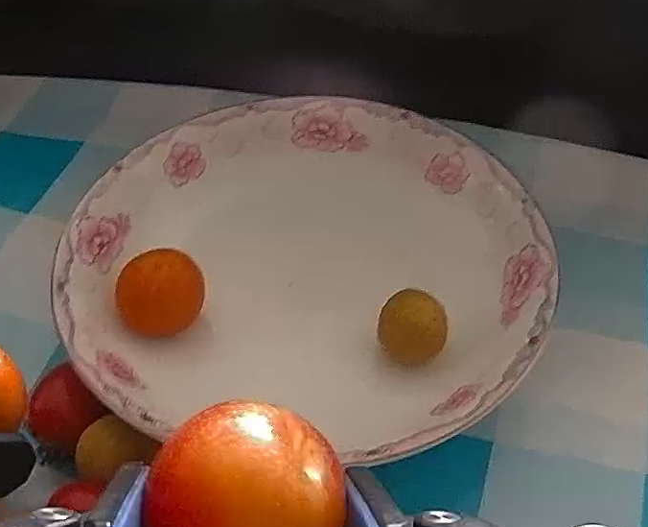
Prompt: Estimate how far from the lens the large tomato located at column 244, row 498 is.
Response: Around 11.4 centimeters

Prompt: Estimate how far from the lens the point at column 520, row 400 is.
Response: Around 24.4 centimeters

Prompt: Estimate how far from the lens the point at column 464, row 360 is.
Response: Around 24.1 centimeters

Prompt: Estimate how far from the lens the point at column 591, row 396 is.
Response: Around 24.4 centimeters

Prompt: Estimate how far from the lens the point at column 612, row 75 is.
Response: Around 29.9 centimeters

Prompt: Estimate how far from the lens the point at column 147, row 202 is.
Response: Around 29.0 centimeters

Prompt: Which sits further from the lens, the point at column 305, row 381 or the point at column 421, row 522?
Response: The point at column 305, row 381

